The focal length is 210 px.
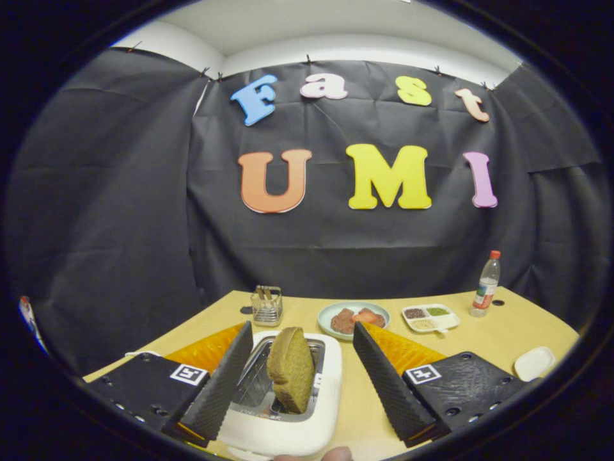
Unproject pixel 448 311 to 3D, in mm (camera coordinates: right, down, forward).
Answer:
(423, 276, 459)

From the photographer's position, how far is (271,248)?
0.845 m

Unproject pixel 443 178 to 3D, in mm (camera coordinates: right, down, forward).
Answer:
(593, -265, 726)

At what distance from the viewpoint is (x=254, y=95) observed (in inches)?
32.32

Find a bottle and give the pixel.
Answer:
[487,283]

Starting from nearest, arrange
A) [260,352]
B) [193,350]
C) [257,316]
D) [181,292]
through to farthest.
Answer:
[193,350] < [260,352] < [257,316] < [181,292]

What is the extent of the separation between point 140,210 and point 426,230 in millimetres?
1137

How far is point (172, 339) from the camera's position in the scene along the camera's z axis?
1.246ft

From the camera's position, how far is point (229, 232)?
853 millimetres

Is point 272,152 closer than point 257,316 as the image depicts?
No

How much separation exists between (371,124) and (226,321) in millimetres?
1029

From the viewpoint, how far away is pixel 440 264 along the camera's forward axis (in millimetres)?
734

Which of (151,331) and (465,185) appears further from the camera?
(465,185)

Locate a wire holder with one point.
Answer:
(267, 305)

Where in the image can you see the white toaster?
(285, 410)

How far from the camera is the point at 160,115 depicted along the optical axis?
580 mm

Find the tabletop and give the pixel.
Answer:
(503, 333)

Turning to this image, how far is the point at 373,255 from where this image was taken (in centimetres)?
78.4

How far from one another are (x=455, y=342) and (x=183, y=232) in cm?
106.4

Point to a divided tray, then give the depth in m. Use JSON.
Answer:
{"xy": [431, 318], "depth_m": 0.445}

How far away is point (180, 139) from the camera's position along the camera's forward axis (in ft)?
2.378

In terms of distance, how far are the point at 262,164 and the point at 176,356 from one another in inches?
34.98
